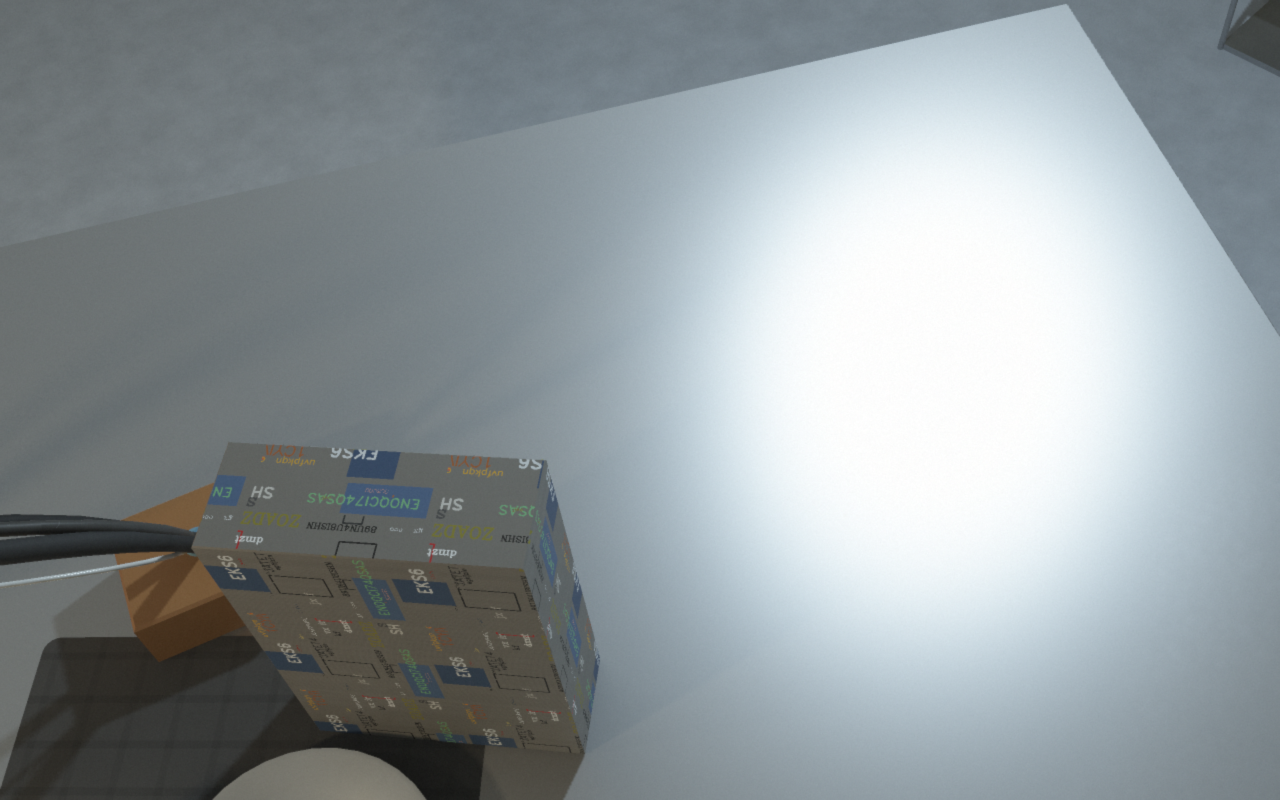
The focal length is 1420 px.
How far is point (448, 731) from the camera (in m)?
0.838
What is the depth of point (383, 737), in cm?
85.8
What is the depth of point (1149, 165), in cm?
106.9
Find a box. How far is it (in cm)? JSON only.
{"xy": [408, 591], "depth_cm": 69.1}
